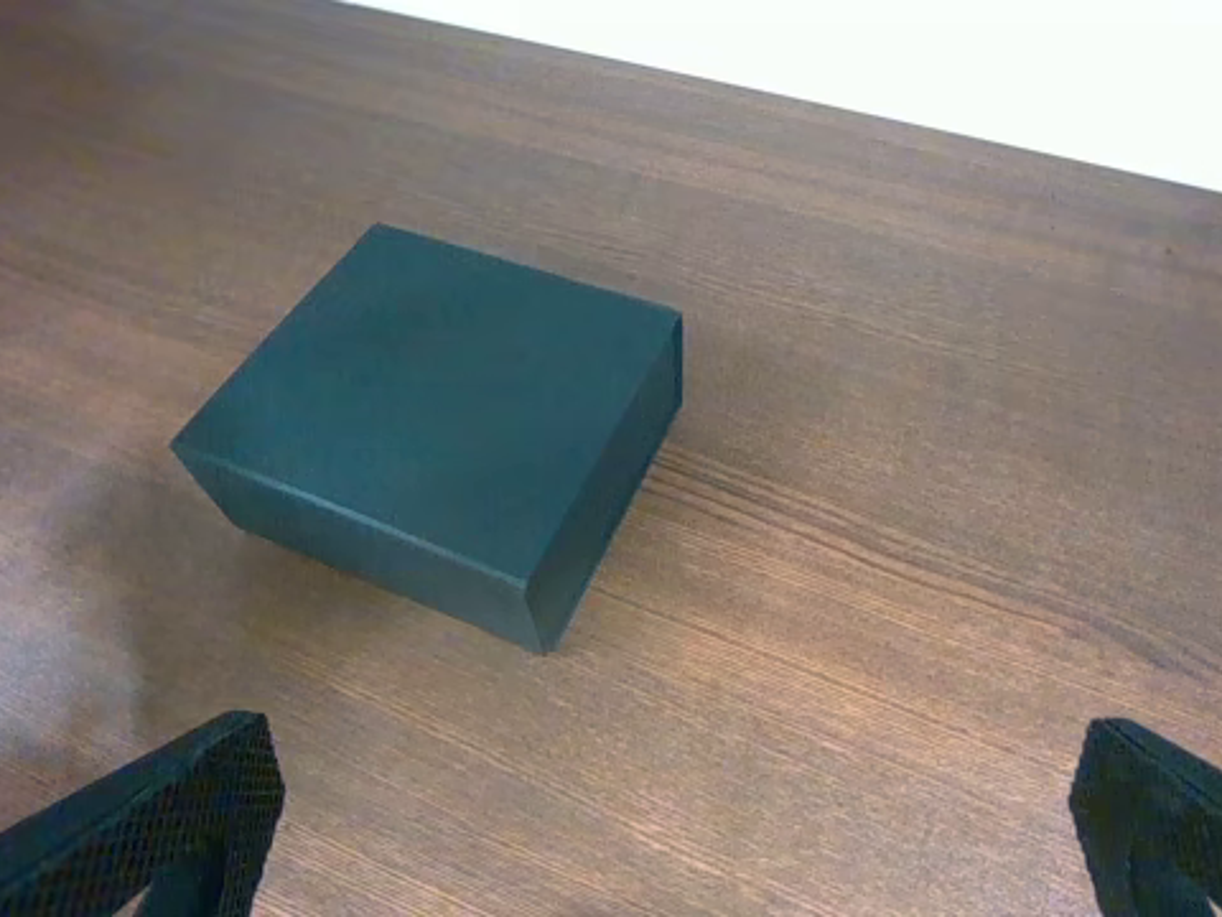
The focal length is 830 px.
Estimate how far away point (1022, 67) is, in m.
0.633
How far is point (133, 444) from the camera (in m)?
0.513
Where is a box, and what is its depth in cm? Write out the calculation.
Location: (423, 436)
Edges: (266, 340), (632, 493)
Size in pixels = sqrt((632 - 266)^2 + (493 - 340)^2) = 397 px
True size ≈ 21.5 cm
Distance from the camera = focal length * true size / size in pixels = 830 * 21.5 / 397 = 44.9 cm
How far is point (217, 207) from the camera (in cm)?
64.2
